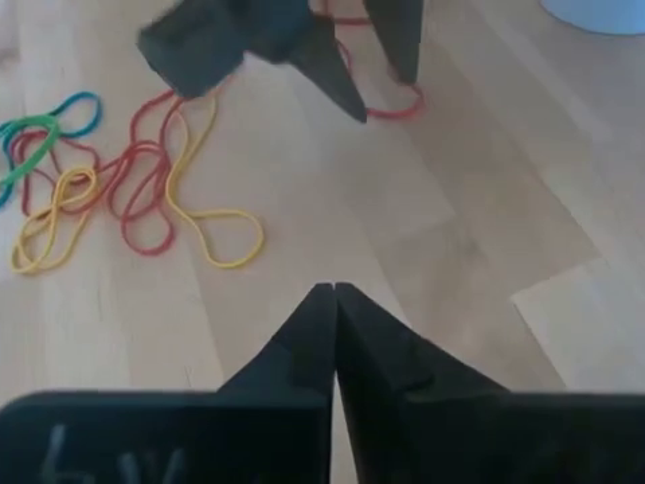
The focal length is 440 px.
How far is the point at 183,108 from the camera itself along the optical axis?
290 millimetres

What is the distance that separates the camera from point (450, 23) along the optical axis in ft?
0.937

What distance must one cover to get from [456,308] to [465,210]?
53 mm

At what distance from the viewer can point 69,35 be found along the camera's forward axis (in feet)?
1.120

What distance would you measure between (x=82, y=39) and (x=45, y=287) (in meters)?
0.213

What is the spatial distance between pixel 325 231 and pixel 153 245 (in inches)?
3.96

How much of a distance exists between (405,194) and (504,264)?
0.061m

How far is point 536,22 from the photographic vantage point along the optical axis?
0.275 metres

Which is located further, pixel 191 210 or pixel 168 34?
pixel 191 210

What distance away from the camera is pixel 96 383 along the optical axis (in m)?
0.218

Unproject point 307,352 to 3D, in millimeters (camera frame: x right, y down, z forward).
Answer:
(-3, 18, 71)

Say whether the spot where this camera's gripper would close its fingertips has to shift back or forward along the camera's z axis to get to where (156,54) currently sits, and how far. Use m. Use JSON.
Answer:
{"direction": "forward", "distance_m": 0.045}

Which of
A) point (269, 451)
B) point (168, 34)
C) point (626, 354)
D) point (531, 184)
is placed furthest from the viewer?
point (531, 184)

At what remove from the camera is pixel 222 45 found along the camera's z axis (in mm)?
161

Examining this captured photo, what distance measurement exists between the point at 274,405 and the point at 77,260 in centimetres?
26.0

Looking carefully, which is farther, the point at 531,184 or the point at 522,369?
the point at 531,184

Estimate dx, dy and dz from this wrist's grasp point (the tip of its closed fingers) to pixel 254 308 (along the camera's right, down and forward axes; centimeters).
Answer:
(-3.7, 1.6, 11.4)

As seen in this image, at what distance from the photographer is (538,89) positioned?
0.255 metres

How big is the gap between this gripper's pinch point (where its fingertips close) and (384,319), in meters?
0.025

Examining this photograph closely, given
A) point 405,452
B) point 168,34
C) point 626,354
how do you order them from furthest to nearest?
1. point 626,354
2. point 168,34
3. point 405,452

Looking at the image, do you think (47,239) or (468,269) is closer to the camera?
(468,269)

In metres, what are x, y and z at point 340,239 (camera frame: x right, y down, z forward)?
(0.009, -0.001, 0.233)

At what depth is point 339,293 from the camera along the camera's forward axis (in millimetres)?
103

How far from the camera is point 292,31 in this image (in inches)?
7.06

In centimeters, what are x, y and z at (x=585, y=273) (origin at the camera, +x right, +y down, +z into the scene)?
(12.0, 1.5, 21.0)

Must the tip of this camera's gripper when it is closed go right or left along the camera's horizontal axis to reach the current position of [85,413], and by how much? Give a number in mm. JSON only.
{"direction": "left", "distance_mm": 21}

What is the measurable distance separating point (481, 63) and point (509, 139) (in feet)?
0.186
